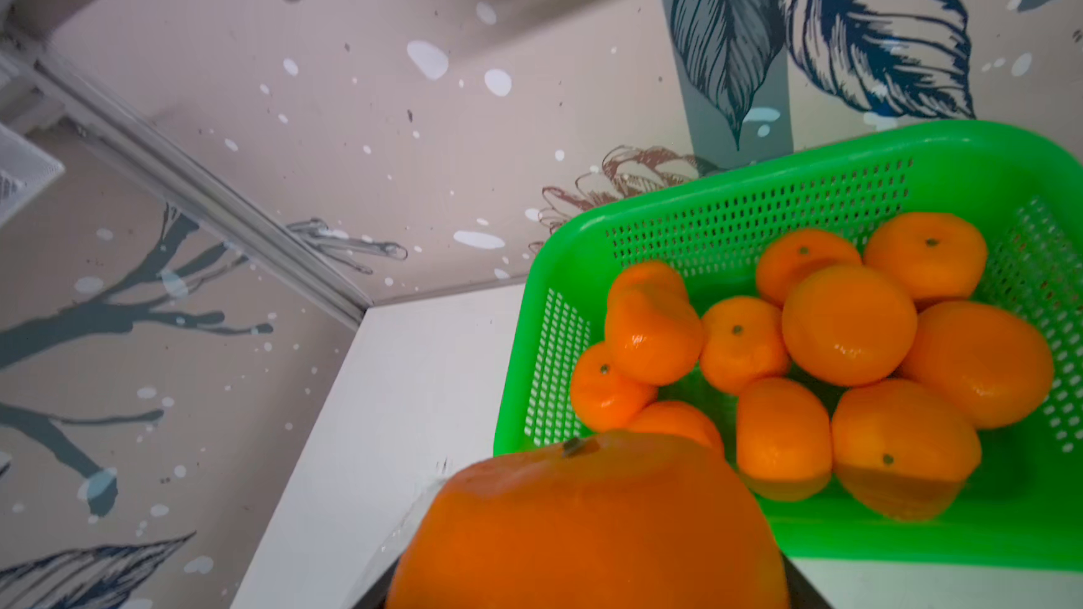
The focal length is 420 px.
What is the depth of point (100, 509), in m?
0.413
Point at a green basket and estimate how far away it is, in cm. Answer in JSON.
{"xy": [1073, 498], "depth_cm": 23.1}
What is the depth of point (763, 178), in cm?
33.7
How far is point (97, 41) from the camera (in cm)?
38.2
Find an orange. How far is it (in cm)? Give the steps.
Position in the image: (977, 355)
Opposite edges: (951, 402), (1012, 314)
Apparent size = √((1012 - 951)² + (402 - 314)²) = 107 px
Real size ≈ 6.4 cm
Distance = focal length × real size / apparent size = 420 × 6.4 / 107 = 25.1 cm
